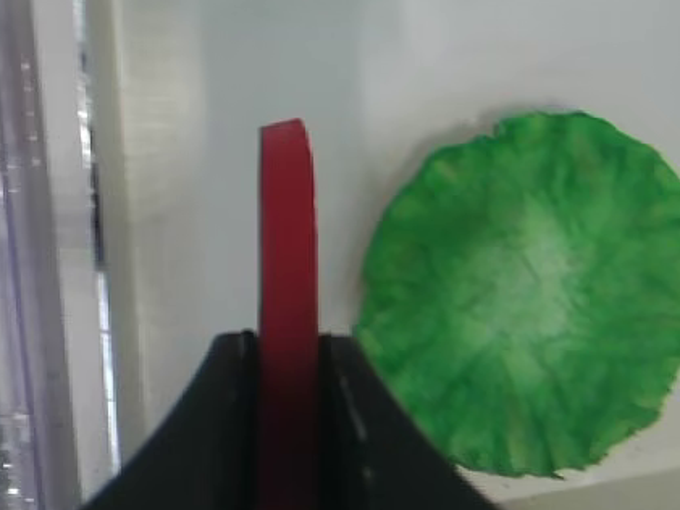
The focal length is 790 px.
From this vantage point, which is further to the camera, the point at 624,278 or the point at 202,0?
the point at 624,278

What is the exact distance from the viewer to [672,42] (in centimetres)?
26.3

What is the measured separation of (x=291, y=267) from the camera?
4.43 inches

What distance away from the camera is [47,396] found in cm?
24.2

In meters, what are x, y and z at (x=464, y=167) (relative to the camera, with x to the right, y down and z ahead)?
(0.036, -0.026, 0.233)

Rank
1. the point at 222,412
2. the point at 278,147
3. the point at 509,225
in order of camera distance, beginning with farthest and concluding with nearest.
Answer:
the point at 509,225, the point at 278,147, the point at 222,412

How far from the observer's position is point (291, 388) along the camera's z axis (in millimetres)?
107

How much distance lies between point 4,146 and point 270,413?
15.5 cm

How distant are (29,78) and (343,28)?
0.094m

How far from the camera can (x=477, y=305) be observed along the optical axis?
25.0cm

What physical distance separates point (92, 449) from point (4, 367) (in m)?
0.038

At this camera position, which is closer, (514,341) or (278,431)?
(278,431)

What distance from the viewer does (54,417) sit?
0.798ft

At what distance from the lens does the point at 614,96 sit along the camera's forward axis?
10.37 inches

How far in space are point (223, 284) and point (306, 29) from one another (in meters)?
0.083

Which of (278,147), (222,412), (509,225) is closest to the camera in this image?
(222,412)

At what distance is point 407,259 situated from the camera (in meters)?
0.239

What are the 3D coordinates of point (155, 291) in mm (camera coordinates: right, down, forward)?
(-57, 11, 242)

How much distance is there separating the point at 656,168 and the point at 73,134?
17.6 cm

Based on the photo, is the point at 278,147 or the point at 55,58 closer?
the point at 278,147

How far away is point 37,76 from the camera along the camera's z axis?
219 millimetres

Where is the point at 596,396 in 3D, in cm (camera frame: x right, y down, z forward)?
(8.2, 4.5, 26.8)

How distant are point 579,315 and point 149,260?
136 mm
